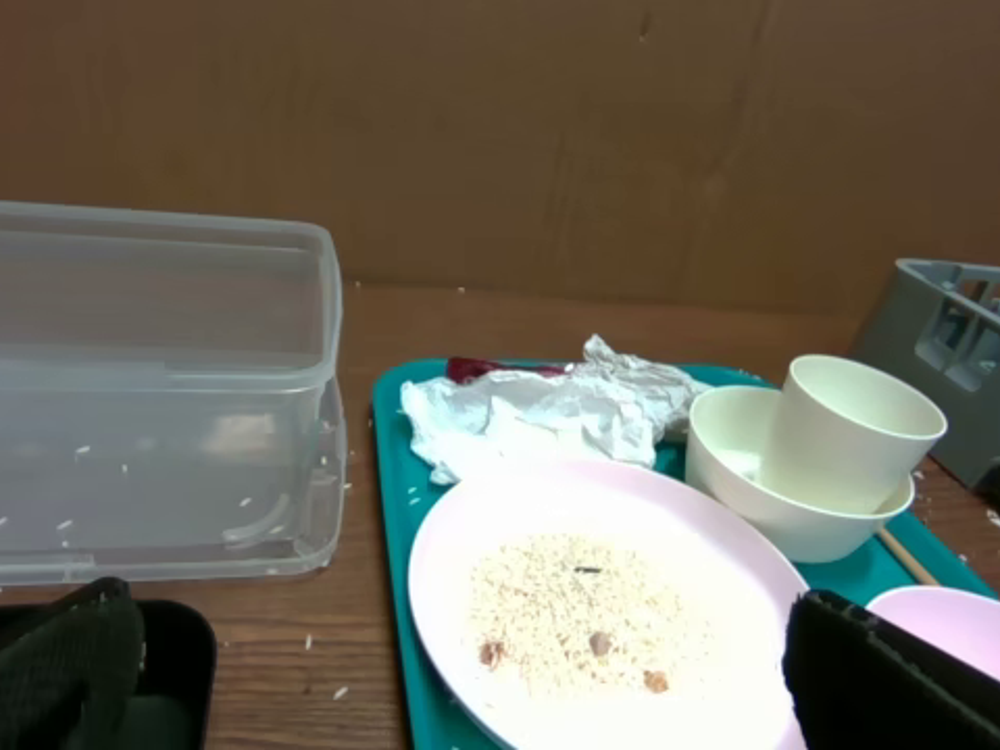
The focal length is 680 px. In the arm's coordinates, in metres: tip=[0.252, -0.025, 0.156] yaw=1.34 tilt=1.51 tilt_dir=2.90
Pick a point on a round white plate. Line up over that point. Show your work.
Round white plate: pixel (592, 605)
Where the gripper would land: below the picture
Offset right in the picture ~ 0.082 m
Offset up in the picture ~ 0.150 m
Picture right, in the arm's axes = (cos(yaw), sin(yaw)) = (cos(1.34), sin(1.34)) = (0.229, 0.973)
Picture up, in the arm's axes = (-sin(yaw), cos(yaw)) = (-0.973, 0.229)
Move = offset right * picture right + offset up * picture up = 0.082 * (0.229, 0.973) + 0.150 * (-0.973, 0.229) = (-0.127, 0.114) m
Goal = tip + move = (0.252, -0.025) + (-0.127, 0.114) = (0.125, 0.089) m
Distance to move = sqrt((-0.127)**2 + 0.114**2) = 0.171 m
Lined up already (within 0.02 m)? 0.171 >= 0.02, so no
